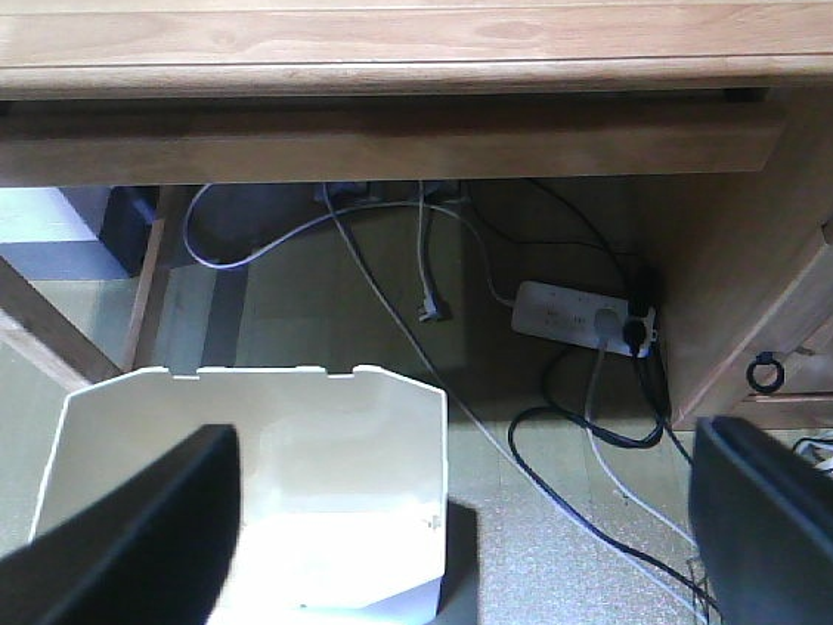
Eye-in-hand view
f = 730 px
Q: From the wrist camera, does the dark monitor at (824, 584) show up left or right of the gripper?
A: Going by the photo, right.
